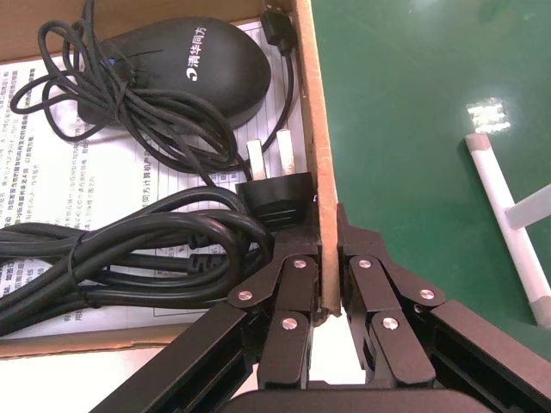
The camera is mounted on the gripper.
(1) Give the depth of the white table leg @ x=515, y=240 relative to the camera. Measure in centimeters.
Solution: 101.7cm
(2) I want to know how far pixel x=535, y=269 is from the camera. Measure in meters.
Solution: 0.986m
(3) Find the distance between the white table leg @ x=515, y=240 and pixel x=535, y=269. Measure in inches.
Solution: 3.7in
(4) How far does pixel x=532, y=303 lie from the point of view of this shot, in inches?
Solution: 38.7in
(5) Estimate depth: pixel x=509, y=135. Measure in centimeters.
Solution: 115.7cm
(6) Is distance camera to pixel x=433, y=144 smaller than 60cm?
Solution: no
